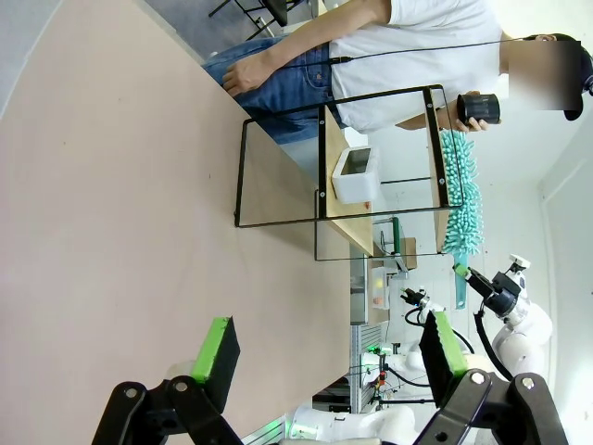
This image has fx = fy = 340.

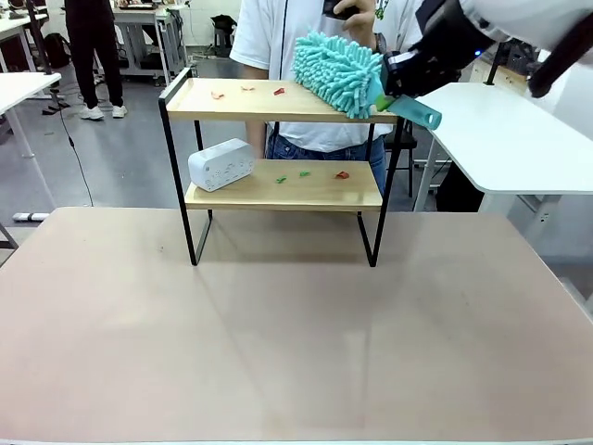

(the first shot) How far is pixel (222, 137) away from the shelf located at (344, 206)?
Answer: 0.24 meters
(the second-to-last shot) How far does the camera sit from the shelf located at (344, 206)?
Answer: 0.57 meters
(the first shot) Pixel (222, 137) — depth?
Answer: 0.54 meters
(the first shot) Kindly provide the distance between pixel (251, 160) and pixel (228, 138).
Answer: 0.08 meters
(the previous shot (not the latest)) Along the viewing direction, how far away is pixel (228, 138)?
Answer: 0.55 meters
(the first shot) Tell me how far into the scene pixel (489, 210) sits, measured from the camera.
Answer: 3.28 meters
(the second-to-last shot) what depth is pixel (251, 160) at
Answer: 0.62 meters
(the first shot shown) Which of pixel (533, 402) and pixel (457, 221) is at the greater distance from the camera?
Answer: Pixel (457, 221)
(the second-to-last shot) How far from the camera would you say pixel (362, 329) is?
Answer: 2.14 meters
